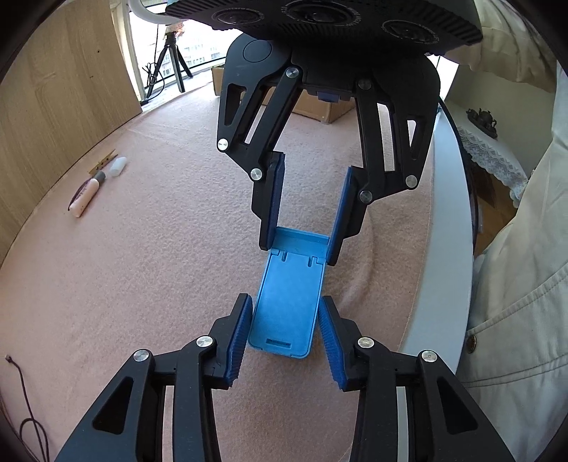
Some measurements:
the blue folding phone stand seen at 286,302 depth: 11.6 cm
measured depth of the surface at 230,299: 14.1 cm
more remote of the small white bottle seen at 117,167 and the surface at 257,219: The small white bottle seen at 117,167
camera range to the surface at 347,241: 16.8 cm
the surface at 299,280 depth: 12.2 cm
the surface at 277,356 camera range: 12.2 cm
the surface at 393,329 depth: 13.1 cm
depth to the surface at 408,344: 12.4 cm
